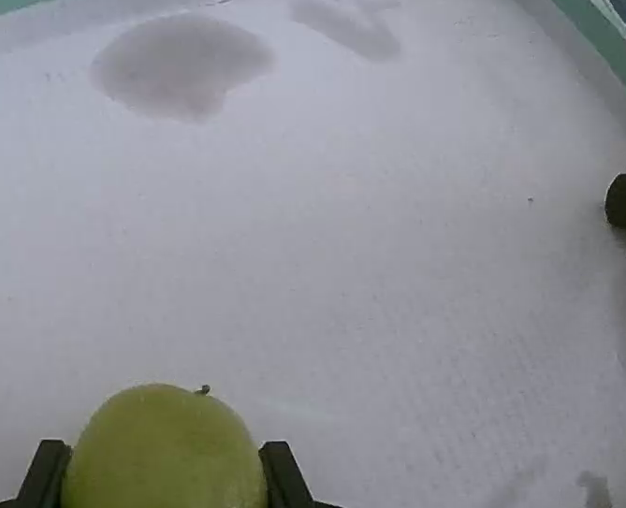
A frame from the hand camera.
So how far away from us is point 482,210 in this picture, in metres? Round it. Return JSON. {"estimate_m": 0.18}
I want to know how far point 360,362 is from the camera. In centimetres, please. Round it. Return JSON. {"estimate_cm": 15}
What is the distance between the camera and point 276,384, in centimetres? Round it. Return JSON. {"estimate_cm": 14}
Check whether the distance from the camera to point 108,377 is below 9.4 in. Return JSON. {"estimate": true}
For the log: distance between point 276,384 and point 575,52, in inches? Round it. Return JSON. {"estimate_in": 9}
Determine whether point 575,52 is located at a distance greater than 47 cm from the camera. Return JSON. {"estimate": false}
